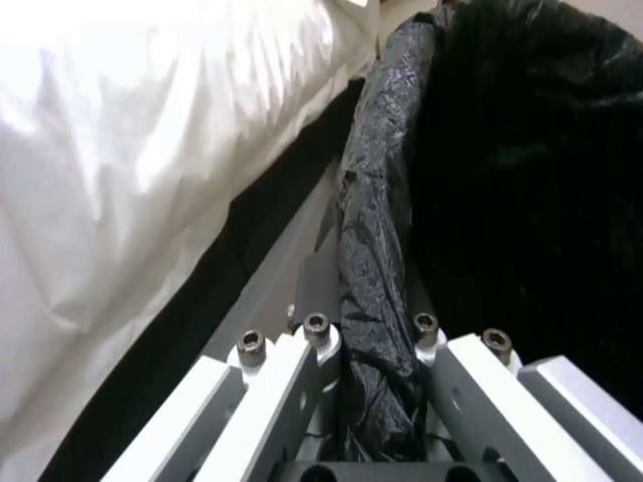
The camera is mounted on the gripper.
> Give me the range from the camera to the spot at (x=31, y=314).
Around 23.1 cm.
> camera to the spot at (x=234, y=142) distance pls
The spot at (x=234, y=142) sits about 42.2 cm away.
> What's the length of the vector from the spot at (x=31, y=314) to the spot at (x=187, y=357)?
Around 19.8 cm, point to point.
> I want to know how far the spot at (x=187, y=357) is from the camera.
Maybe 41.3 cm.
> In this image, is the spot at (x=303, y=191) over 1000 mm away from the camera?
No.
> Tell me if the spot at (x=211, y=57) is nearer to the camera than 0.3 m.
No.
